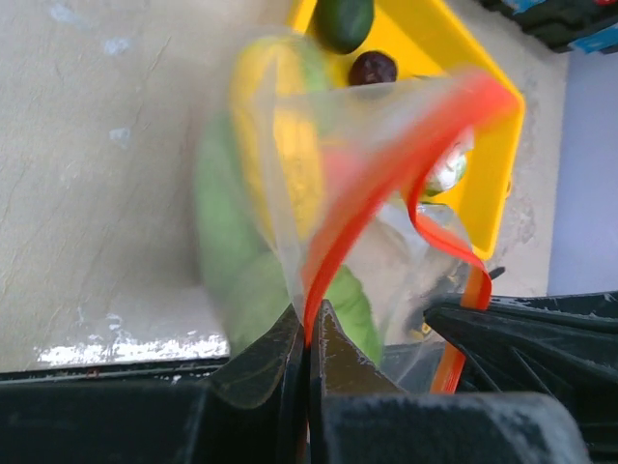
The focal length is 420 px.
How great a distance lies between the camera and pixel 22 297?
0.30m

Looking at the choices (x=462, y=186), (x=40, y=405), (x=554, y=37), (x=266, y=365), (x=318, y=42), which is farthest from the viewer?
(x=554, y=37)

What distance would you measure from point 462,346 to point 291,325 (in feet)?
0.38

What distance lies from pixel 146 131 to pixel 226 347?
0.20 metres

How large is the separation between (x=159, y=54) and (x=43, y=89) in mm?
91

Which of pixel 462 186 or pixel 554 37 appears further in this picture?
pixel 554 37

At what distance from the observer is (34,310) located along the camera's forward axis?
1.010 ft

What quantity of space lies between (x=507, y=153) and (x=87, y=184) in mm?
513

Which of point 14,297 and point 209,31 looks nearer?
point 14,297

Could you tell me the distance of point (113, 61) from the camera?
33.0cm

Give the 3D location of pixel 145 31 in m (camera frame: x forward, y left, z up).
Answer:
(0.343, 0.131, 0.161)

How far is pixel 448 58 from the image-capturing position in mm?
530

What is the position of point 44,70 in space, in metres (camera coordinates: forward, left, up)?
(0.306, 0.187, 0.115)

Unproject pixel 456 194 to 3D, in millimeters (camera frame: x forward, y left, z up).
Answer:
(583, -211, 53)

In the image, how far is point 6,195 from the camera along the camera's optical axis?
11.65 inches

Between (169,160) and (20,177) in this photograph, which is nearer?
(20,177)

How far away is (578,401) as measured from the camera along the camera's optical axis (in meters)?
0.18

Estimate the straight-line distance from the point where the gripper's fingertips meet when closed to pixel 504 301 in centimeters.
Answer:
9.3

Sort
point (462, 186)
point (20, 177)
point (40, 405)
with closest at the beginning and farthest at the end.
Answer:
point (40, 405) → point (20, 177) → point (462, 186)

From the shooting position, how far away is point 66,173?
31.6 cm

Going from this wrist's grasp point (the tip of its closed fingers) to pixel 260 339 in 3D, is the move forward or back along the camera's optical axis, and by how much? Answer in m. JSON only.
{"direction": "back", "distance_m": 0.048}

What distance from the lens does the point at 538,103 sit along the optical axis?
0.73m

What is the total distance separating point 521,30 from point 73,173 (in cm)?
71.3

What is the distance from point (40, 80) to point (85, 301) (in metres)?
0.16

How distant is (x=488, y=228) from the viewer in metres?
0.55

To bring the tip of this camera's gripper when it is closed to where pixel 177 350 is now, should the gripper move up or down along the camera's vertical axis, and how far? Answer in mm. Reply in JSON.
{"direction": "down", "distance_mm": 78}

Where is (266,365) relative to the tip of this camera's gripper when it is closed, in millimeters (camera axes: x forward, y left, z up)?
(-64, 10, -2)
